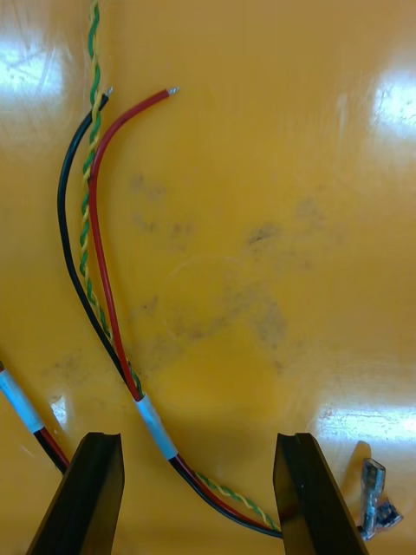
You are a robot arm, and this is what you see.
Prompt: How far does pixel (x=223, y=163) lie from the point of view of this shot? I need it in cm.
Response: 9.5

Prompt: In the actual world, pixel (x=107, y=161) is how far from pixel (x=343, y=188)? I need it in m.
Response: 0.067

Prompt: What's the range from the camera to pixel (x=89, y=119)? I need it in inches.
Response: 3.5

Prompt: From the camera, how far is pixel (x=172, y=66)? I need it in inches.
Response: 3.5

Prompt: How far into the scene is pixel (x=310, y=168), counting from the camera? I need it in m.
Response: 0.095

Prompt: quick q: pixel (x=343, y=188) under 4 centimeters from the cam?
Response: Nope

